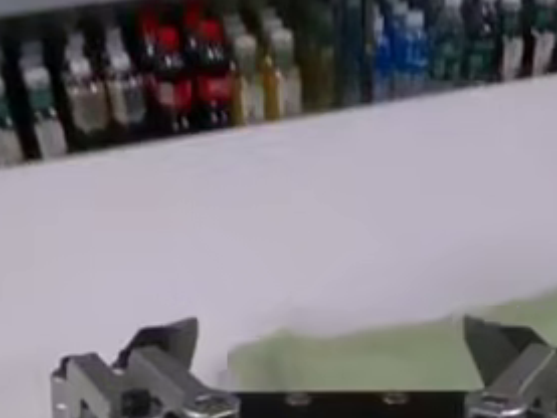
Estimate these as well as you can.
**Question:** i need the depth for the spot at x=59, y=11
(Unit: inches) Roughly is fine.
**Answer:** 50 inches

**Question:** i need the depth for the spot at x=485, y=197
(Unit: inches) Roughly is fine.
**Answer:** 15 inches

**Question:** i need the depth for the spot at x=216, y=354
(Unit: inches) Roughly is fine.
**Answer:** 12 inches

**Question:** i need the depth for the spot at x=186, y=105
(Unit: inches) Roughly is fine.
**Answer:** 48 inches

**Question:** i need the depth for the spot at x=395, y=214
(Unit: inches) Roughly is fine.
**Answer:** 15 inches

**Question:** i need the depth for the spot at x=318, y=97
(Unit: inches) Roughly is fine.
**Answer:** 49 inches

**Question:** At what distance from the camera does the spot at x=11, y=374 appear? (Unit: inches) Roughly is fine.
**Answer:** 12 inches

